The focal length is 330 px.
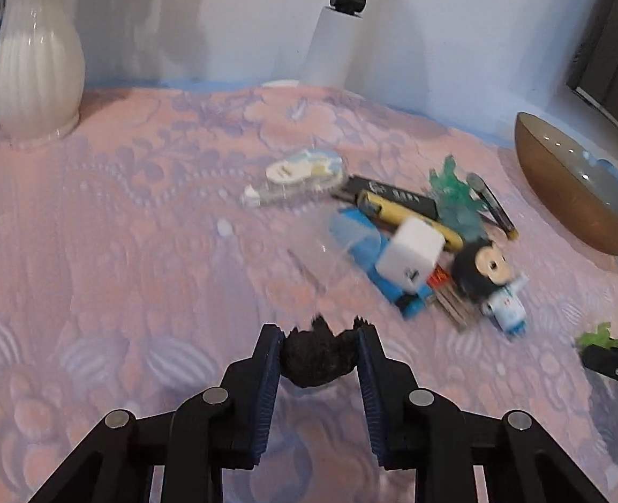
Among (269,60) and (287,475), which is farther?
(269,60)

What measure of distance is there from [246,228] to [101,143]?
144mm

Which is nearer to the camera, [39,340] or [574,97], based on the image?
[39,340]

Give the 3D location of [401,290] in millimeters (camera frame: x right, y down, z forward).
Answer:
(50, 21, 174)

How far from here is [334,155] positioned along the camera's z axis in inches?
8.92

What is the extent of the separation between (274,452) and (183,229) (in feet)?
0.42

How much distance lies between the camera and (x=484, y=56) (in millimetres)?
379

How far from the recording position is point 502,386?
154 millimetres

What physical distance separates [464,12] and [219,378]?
0.49 m

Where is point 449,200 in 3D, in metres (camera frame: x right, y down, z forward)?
(0.104, -0.038, 0.228)

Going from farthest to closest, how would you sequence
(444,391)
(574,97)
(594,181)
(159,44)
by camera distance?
(574,97), (594,181), (159,44), (444,391)

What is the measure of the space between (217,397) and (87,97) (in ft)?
1.06

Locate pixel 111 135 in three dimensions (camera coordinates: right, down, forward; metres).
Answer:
(-0.159, -0.092, 0.218)

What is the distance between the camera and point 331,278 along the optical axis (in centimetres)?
18.2

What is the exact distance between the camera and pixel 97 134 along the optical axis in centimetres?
21.6

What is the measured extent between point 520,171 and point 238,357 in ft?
1.40

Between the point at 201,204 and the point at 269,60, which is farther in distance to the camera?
the point at 269,60

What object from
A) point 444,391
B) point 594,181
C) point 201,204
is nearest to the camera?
point 444,391

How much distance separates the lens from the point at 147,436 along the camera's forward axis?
64mm

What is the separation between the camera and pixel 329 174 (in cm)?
21.5

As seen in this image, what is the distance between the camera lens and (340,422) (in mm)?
128

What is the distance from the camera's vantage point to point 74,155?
7.69 inches

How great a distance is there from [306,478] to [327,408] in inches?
1.30
